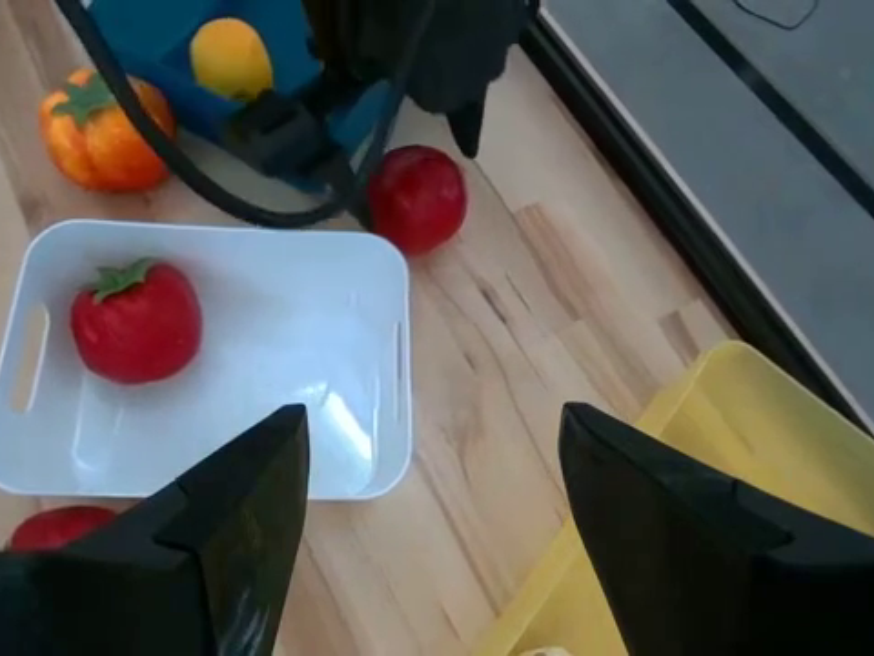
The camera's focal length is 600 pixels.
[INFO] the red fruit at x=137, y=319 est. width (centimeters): 6.5
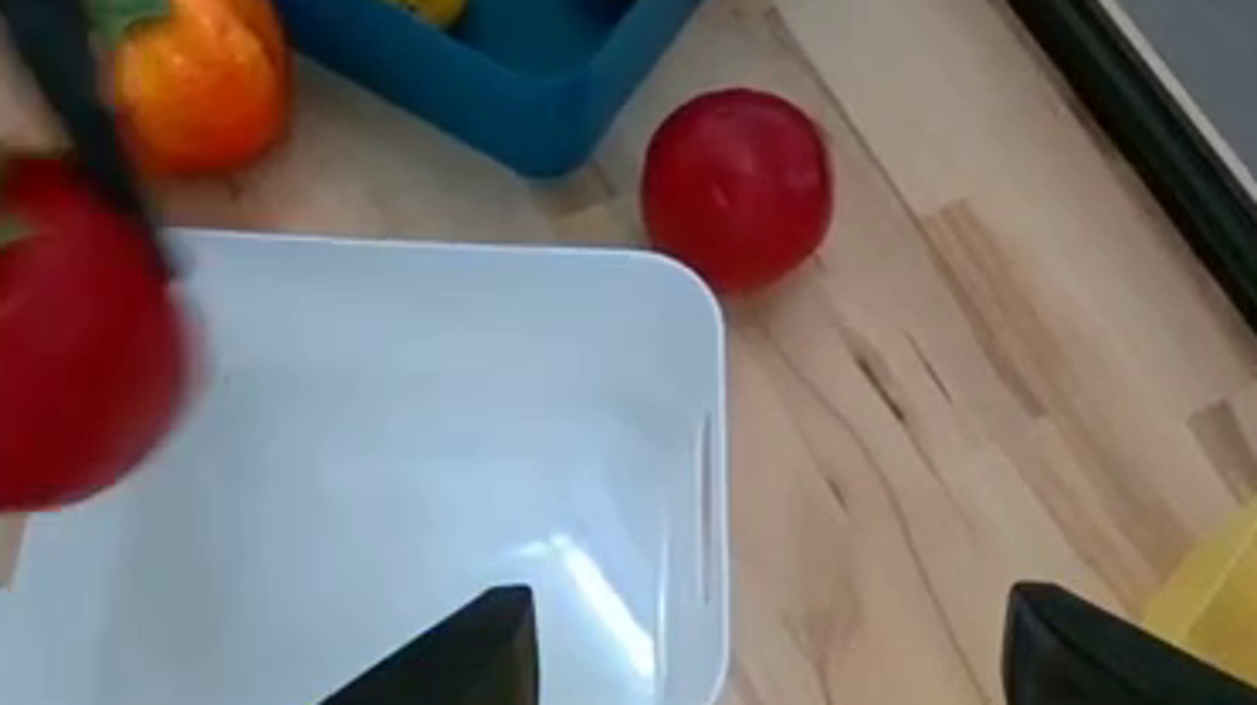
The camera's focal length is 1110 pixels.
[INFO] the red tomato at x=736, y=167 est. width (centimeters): 6.4
